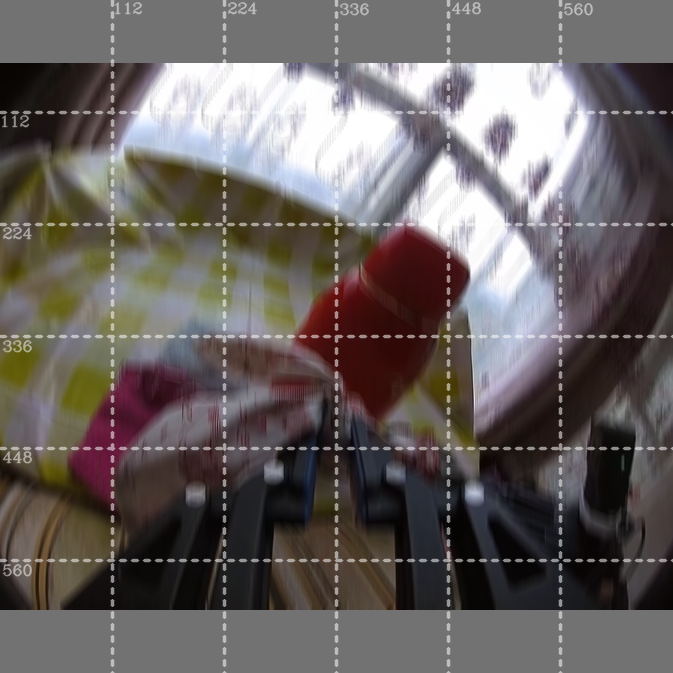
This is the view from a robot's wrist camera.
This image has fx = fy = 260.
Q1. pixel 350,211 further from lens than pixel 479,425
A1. No

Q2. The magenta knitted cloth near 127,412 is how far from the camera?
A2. 16.8cm

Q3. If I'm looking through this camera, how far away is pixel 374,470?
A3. 8.0cm

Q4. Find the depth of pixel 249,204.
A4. 50.0cm

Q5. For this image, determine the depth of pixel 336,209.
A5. 62.2cm

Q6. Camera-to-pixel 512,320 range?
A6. 91.9cm

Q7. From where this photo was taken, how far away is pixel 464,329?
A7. 47.7cm

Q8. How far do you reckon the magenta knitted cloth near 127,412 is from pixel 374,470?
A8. 21.1cm

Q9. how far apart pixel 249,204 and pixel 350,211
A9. 27.8cm

